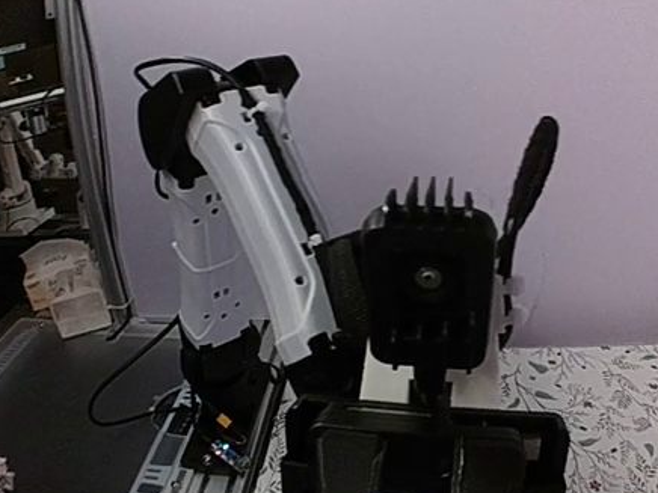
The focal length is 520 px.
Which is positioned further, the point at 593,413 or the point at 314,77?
the point at 314,77

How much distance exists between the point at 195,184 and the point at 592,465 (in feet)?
1.651

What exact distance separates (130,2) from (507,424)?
0.703 meters

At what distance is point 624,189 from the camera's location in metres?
0.647

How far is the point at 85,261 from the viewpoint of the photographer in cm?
88.5

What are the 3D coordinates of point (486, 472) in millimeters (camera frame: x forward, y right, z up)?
(135, 45, -66)

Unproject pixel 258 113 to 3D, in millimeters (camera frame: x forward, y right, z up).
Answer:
(341, -48, 90)

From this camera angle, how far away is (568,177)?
25.72 inches

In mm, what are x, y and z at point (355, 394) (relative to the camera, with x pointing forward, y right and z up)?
(279, 14, -82)

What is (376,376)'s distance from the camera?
185 millimetres

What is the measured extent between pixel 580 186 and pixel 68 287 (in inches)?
32.11

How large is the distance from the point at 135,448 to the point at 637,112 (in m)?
0.786

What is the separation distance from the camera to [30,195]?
4.005 ft

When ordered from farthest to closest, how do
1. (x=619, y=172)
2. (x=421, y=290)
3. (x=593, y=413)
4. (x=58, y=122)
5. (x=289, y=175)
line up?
(x=58, y=122) → (x=619, y=172) → (x=593, y=413) → (x=289, y=175) → (x=421, y=290)

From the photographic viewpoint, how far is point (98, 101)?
0.689 metres

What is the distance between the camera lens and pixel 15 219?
1200mm

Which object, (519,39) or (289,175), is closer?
(289,175)

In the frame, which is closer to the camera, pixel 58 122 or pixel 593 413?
pixel 593 413

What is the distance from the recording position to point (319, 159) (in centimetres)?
69.2

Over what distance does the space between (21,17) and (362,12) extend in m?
0.578

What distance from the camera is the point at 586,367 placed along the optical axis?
646 mm

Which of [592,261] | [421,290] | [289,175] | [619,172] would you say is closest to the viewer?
[421,290]

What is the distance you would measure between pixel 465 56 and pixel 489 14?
0.064 meters
